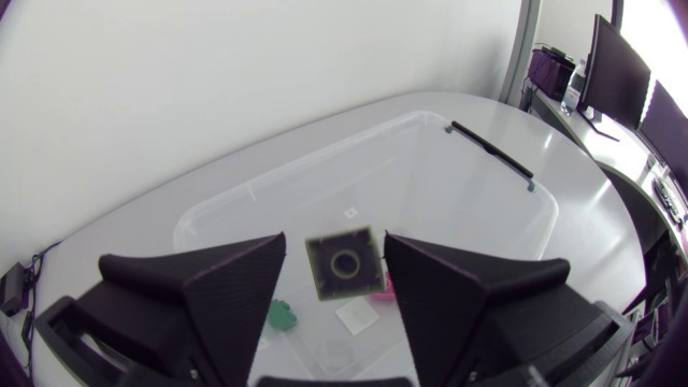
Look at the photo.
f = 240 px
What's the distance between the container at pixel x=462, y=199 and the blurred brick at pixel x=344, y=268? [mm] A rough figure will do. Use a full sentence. Measured point to point, the container at pixel x=462, y=199 and the blurred brick at pixel x=344, y=268 are 216 mm apart.
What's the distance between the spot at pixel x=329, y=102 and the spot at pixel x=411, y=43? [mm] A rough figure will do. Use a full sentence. Measured point to point, the spot at pixel x=329, y=102 and the spot at pixel x=411, y=43 are 313 mm apart.
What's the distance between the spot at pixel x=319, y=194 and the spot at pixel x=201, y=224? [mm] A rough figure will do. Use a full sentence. Measured point to point, the spot at pixel x=319, y=194 and the spot at pixel x=201, y=224 are 107 mm apart.
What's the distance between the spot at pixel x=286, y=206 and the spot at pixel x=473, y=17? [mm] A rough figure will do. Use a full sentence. Measured point to point, the spot at pixel x=286, y=206 and the spot at pixel x=473, y=17 are 992 mm apart.
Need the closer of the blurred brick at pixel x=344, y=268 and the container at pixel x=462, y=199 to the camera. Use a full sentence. Between the blurred brick at pixel x=344, y=268 and the container at pixel x=462, y=199, the one that comes first in depth is the blurred brick.
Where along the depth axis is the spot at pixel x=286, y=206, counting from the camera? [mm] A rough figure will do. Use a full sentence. Measured from the camera, the spot at pixel x=286, y=206 is 206 mm away.
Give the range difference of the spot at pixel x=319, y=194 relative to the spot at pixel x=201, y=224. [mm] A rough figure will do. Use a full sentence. The front-to-back separation from the spot at pixel x=201, y=224 back to the spot at pixel x=319, y=194 is 61 mm.
